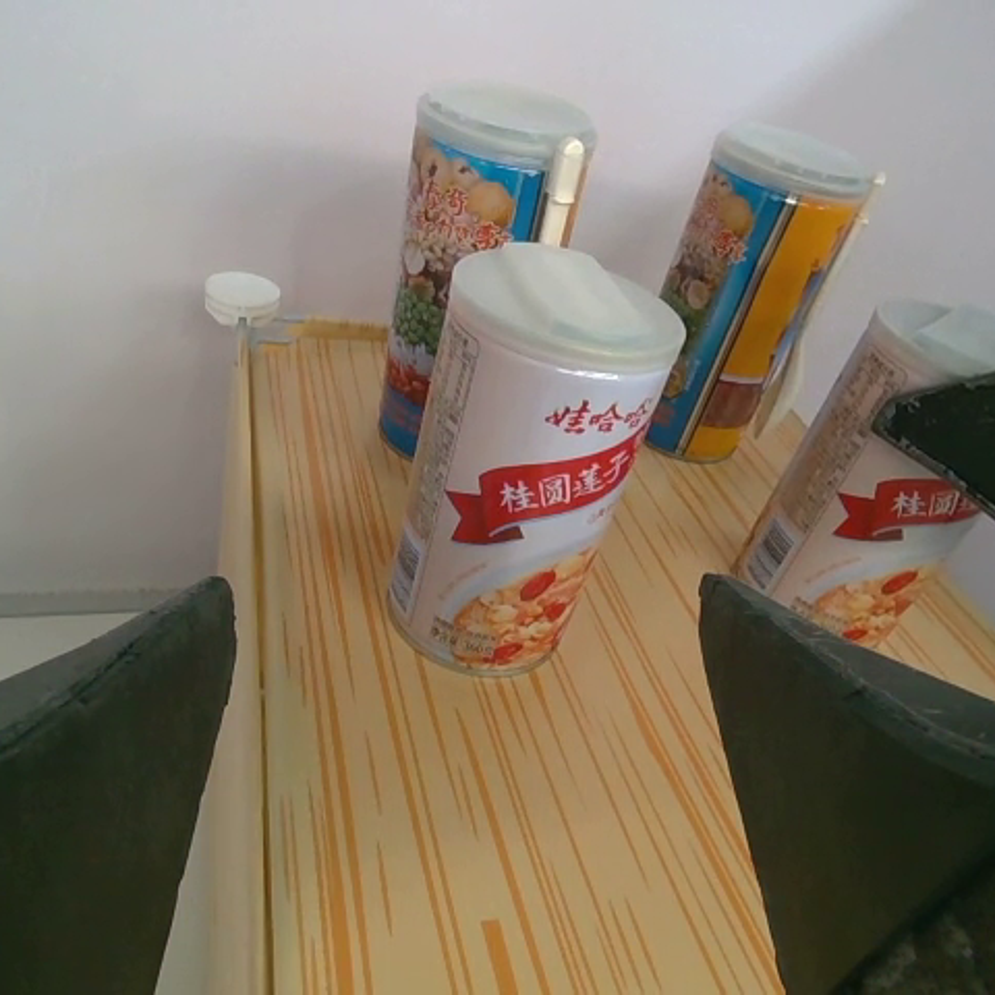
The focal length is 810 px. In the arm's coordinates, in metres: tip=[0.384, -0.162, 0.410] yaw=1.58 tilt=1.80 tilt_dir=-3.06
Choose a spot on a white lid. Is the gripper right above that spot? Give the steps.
White lid: pixel (527, 295)
Going straight down, the gripper lands at: (374, 859)
Gap right in the picture ≈ 0.010 m
Gap up in the picture ≈ 0.094 m
Picture right, in the arm's axes = (cos(yaw), sin(yaw)) = (cos(1.58), sin(1.58)) = (-0.009, 1.000)
Picture up, in the arm's axes = (-sin(yaw), cos(yaw)) = (-1.000, -0.009)
Move = gap right · picture right + gap up · picture up = 0.010 · (-0.009, 1.000) + 0.094 · (-1.000, -0.009) = (-0.094, 0.009) m
New position = tip + move = (0.384, -0.162) + (-0.094, 0.009) = (0.290, -0.153) m
Length of the move = √((-0.094)² + 0.009²) = 0.094 m
Lined up (within 0.02 m)? 0.094 ≥ 0.02, so no
